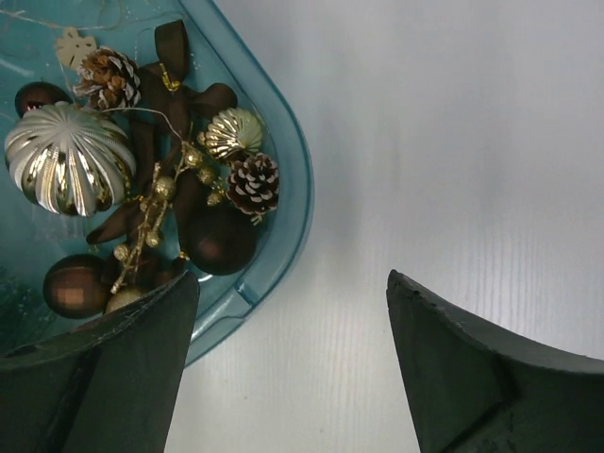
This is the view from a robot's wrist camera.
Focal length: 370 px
the spot at pixel (29, 33) camera range:
0.294m
the big ribbed gold ball at (69, 156) vs the spot at pixel (208, 385) farther:
The spot at pixel (208, 385)
the dark ribbon at (170, 42) camera depth:
0.255m
camera range to the spot at pixel (96, 63):
0.242m
